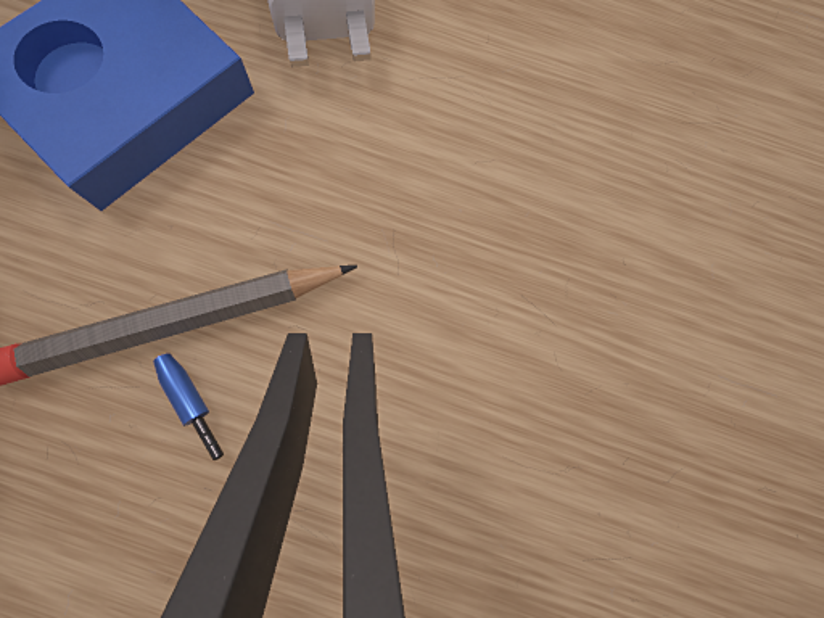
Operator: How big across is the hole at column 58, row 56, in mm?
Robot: Approx. 27 mm
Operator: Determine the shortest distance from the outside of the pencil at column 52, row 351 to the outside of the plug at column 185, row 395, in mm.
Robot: Approx. 5 mm
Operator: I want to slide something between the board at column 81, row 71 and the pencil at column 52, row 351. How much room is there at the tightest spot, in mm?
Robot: Approx. 39 mm
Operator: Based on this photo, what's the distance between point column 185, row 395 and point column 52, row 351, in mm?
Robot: Approx. 41 mm
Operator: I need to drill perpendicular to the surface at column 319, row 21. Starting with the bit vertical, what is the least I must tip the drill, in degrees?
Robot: Approx. 90°
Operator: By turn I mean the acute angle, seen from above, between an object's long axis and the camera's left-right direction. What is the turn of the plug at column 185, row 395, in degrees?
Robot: Approx. 56°
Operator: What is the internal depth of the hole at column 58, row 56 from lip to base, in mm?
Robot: Approx. 10 mm
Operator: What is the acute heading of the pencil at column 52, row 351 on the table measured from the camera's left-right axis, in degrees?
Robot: Approx. 18°
